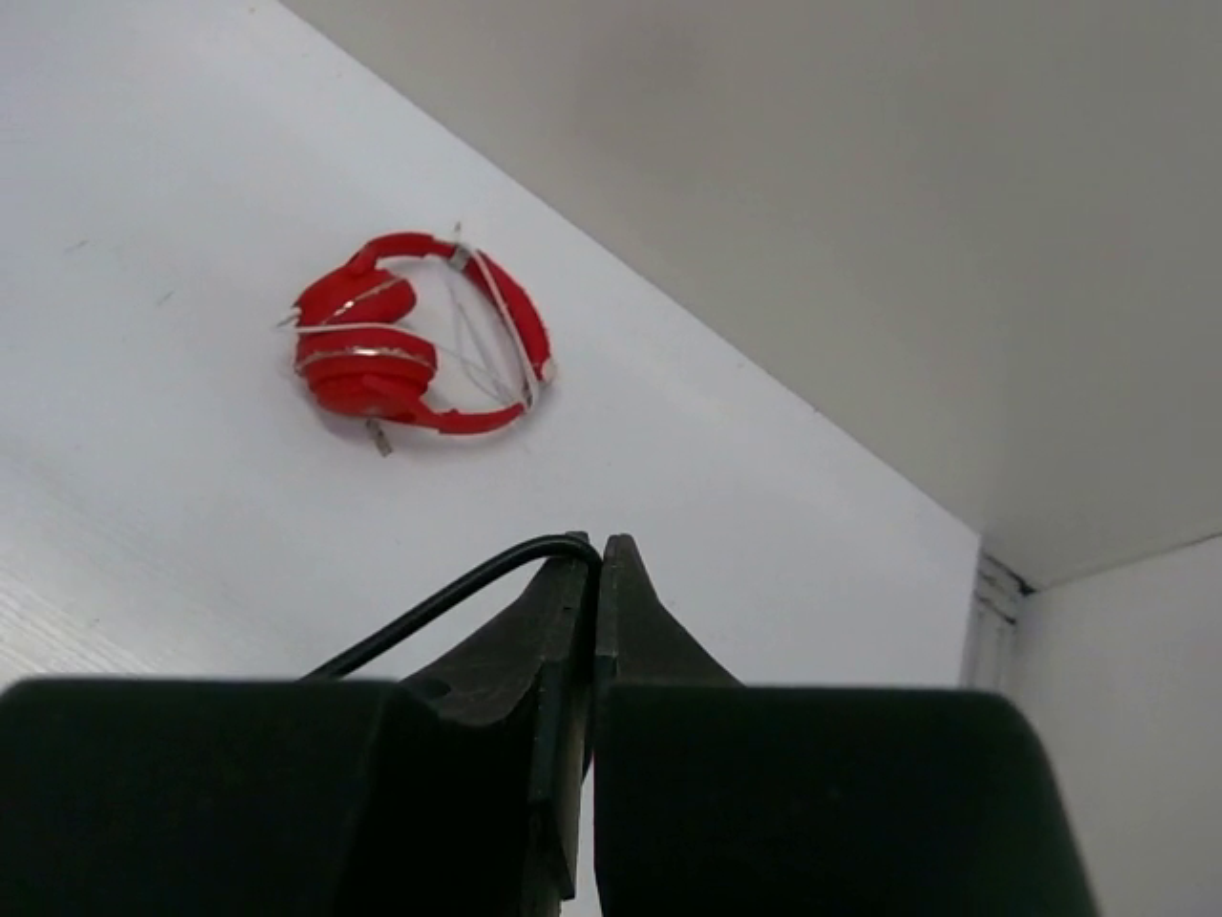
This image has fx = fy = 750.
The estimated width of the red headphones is 0.194 meters.
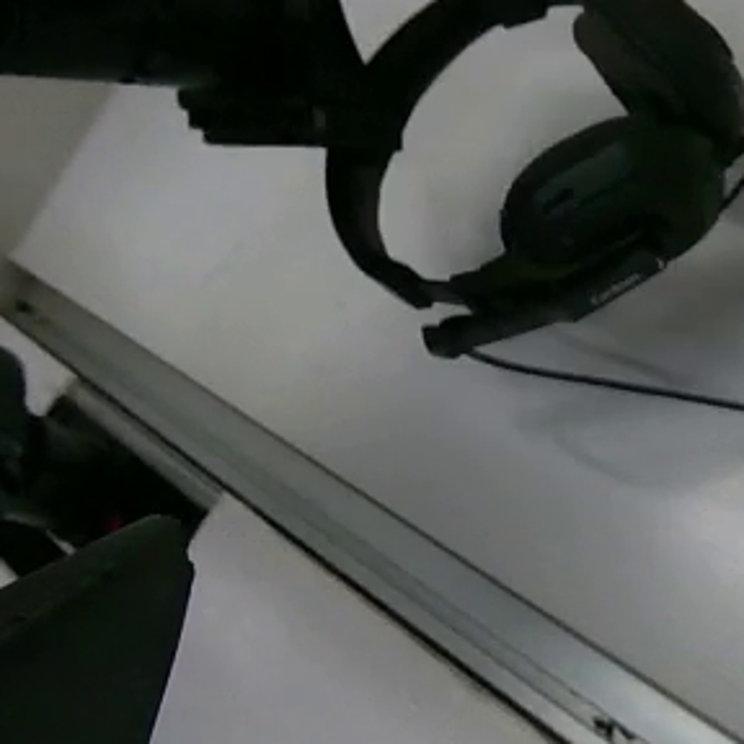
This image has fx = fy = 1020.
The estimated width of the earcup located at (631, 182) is 0.048 meters.
